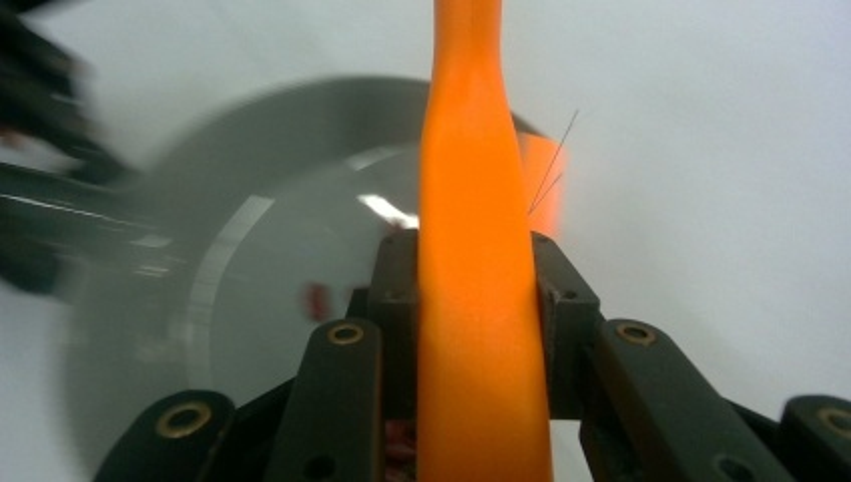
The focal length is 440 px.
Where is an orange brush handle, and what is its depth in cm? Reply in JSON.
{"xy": [482, 416], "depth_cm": 7.3}
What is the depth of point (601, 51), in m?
0.21
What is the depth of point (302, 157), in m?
0.19
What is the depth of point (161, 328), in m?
0.17
